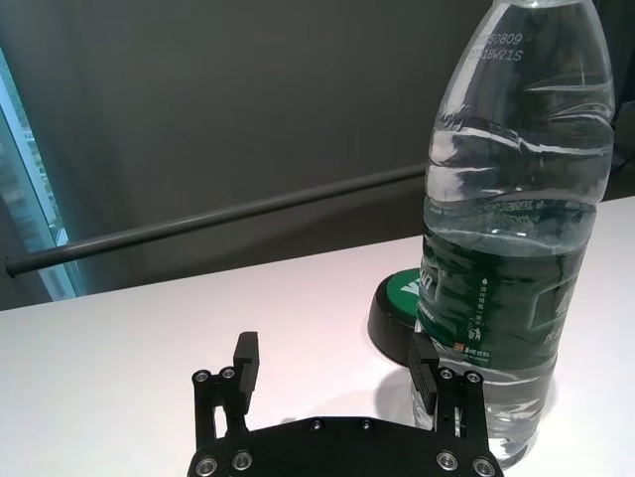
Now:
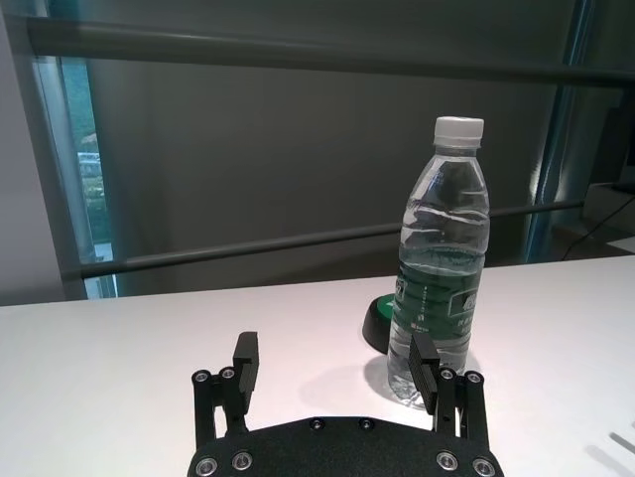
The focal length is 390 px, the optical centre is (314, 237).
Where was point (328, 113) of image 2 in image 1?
[305, 43]
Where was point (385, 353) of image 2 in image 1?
[404, 364]
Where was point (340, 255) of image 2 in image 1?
[336, 215]
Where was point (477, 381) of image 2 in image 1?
on the gripper
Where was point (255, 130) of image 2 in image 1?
[217, 73]
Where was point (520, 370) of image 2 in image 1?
[620, 379]
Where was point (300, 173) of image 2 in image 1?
[278, 122]
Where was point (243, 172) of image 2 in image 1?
[209, 127]
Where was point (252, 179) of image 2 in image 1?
[221, 134]
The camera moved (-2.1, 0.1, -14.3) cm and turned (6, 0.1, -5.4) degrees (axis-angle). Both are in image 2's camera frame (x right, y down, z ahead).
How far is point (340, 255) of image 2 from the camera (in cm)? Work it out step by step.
Same point in image 1: (336, 215)
Lens distortion: small
Without the rotation = (336, 215) rotated by (-6, -0.1, 5.4) degrees = (335, 258)
Disparity in x = 335 - 340 = -5 px, too small to triangulate
Depth by eye: about 107.2 cm
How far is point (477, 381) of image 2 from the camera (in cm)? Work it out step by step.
Same point in image 1: it moves with the camera, so can't triangulate
Depth by eye: about 13.7 cm
